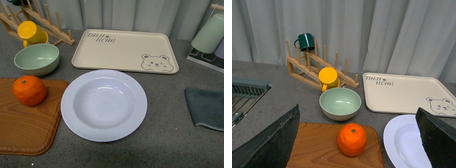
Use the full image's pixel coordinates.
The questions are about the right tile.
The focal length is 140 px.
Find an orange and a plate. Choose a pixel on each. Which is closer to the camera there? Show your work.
Orange: pixel (351, 139), depth ≈ 32.1 cm
Plate: pixel (403, 143), depth ≈ 39.6 cm
Comparison: 32.1 < 39.6
Closer: orange
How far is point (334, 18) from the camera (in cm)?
61.0
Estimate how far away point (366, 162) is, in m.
0.343
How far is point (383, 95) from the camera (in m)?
0.594
